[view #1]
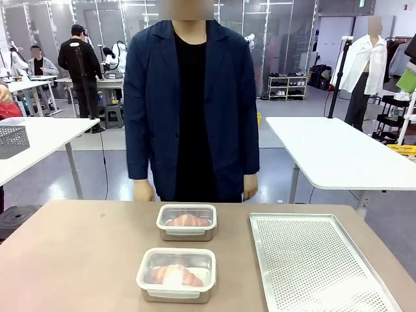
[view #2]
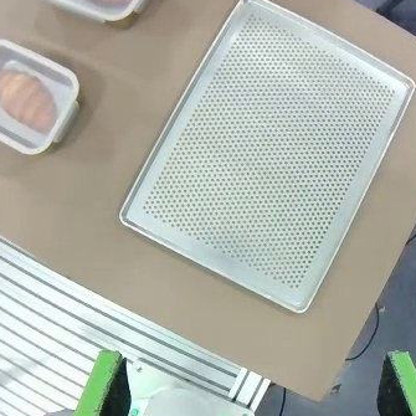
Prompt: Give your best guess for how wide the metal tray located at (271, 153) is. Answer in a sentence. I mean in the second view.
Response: Side to side, the width of the metal tray located at (271, 153) is about 309 mm.

